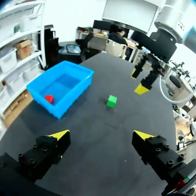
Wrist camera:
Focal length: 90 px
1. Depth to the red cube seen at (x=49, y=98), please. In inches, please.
~10.3 in
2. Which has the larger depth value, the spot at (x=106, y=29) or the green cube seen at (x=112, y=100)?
the spot at (x=106, y=29)
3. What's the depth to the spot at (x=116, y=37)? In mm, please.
~1551 mm
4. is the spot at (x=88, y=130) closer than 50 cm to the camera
yes
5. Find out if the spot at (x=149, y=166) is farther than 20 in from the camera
no
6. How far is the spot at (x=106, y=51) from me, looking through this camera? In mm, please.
~1721 mm
